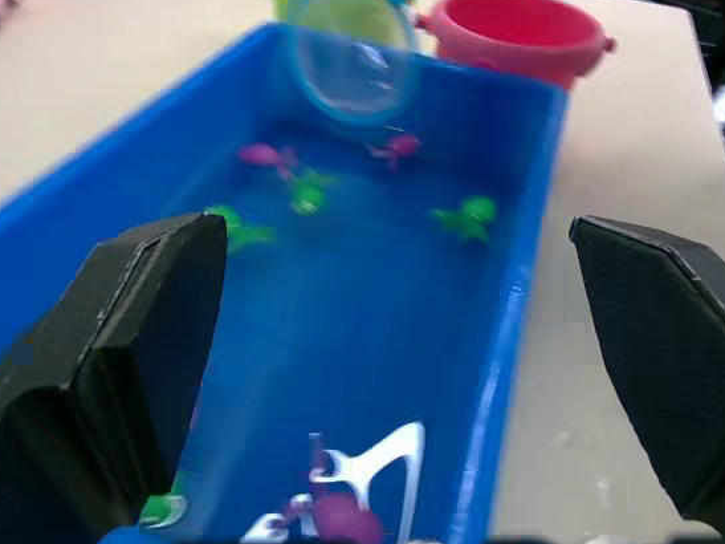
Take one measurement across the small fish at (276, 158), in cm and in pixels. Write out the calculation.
Real size: about 3.3 cm
Endpoints: (245, 146), (294, 166)
Size in pixels = sqrt((294 - 245)^2 + (166 - 146)^2) = 53 px
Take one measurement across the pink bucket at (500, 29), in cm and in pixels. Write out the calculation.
Real size: about 10.7 cm
Endpoints: (432, 13), (602, 54)
Size in pixels = sqrt((602 - 432)^2 + (54 - 13)^2) = 175 px
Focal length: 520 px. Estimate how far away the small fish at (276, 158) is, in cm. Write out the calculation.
Depth = focal length * real size / size in pixels = 520 * 3.3 / 53 = 32.4 cm
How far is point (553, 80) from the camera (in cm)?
30.8
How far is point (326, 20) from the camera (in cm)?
29.6
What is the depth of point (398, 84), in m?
0.301
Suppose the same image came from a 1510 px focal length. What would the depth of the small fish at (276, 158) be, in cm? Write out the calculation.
Depth = focal length * real size / size in pixels = 1510 * 3.3 / 53 = 94.0 cm
